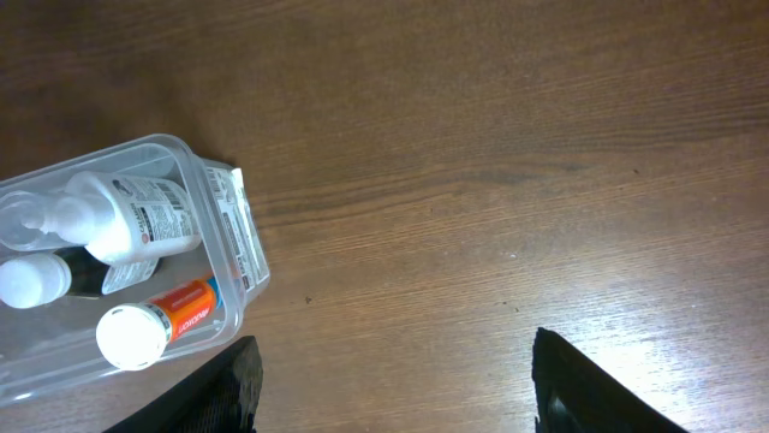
Q: How far do the fingertips need to slide left or right to match up with the container at [52, 360]?
A: From here, 300 mm to the left.
Q: how far forward must the claw go to be level with the container at [52, 360]
A: The container at [52, 360] is 190 mm ahead.
Q: Work out whether, in its camera frame, the gripper shifts up or down to point straight at the container at [52, 360].
A: Shift down, then it points at the container at [52, 360].
